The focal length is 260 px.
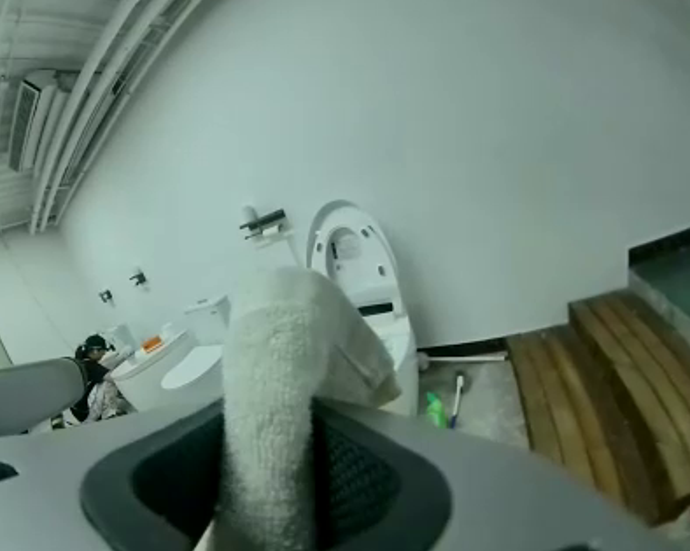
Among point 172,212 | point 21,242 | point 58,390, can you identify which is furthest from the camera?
point 21,242

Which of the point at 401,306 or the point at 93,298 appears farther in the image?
the point at 93,298

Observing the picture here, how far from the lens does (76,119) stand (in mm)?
1258

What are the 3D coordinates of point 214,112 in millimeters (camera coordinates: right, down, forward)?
(-762, -1041, 1346)

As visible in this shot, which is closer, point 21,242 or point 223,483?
point 223,483

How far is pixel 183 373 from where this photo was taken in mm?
1293

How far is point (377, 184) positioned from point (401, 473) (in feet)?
4.37

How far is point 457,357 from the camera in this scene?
1428mm

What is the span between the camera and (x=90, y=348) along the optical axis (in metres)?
1.55

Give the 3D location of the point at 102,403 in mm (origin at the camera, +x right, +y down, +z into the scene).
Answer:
(-1903, 1111, 1442)

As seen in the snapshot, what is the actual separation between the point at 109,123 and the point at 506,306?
3.19 meters

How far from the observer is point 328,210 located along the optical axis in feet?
4.14

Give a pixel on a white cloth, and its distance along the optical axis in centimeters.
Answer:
(275,406), 7.7 centimeters

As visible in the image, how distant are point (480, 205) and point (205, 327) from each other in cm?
171.1

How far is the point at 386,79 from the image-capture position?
109.2cm

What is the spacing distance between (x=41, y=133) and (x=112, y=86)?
34.42 inches

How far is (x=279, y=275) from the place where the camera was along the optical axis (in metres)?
0.10

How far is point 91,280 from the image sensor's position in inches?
104.95
